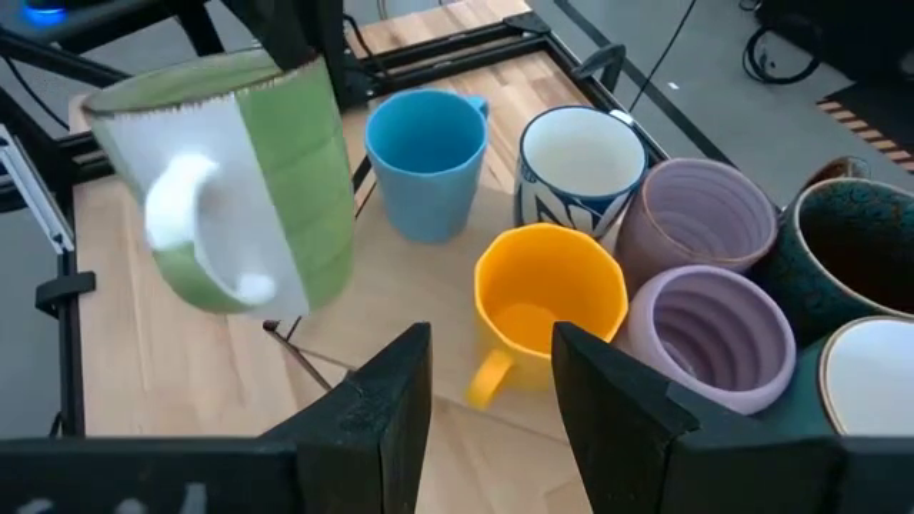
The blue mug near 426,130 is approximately 76 mm in width.
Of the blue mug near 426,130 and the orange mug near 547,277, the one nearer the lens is the orange mug.
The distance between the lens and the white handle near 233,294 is 161 mm.
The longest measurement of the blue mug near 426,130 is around 121 mm.
